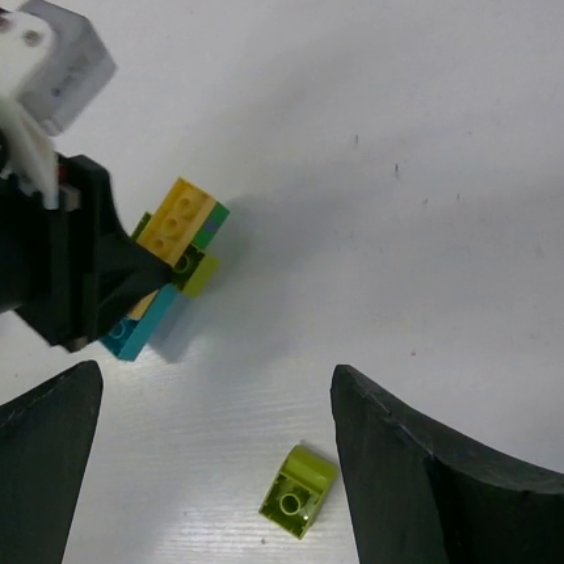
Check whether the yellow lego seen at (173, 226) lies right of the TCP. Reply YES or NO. NO.
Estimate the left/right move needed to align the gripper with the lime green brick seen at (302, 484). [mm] 50mm right, approximately.
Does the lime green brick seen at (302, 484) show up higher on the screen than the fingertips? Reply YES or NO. NO.
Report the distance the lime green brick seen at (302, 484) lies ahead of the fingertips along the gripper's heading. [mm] 45mm forward.
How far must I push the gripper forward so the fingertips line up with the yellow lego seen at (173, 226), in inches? It's 6.8in.
